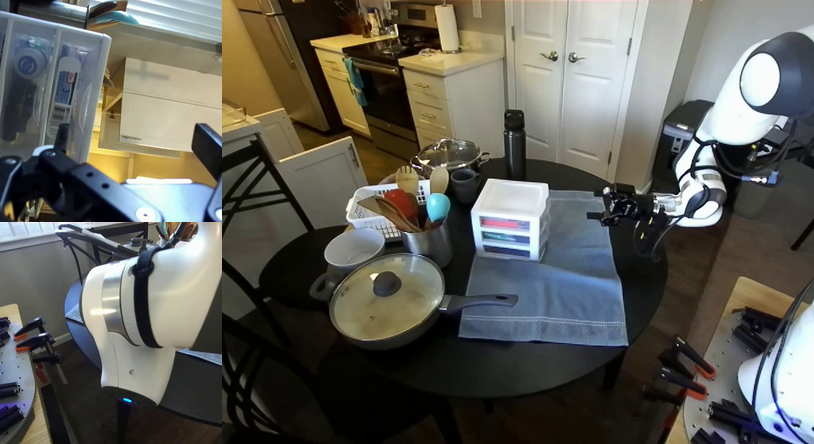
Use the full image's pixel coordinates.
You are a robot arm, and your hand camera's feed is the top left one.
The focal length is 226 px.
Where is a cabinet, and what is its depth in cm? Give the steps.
Location: (176, 119)
Edge pixels: (163, 150), (173, 66)
Size in the image = √((173 − 163)² + (150 − 66)²) = 85 px
Actual size ≈ 71.6 cm
Distance from the camera = focal length × actual size / size in the image = 226 × 71.6 / 85 = 190.4 cm
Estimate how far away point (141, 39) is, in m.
1.612
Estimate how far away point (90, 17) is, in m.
0.507
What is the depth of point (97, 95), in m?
0.272
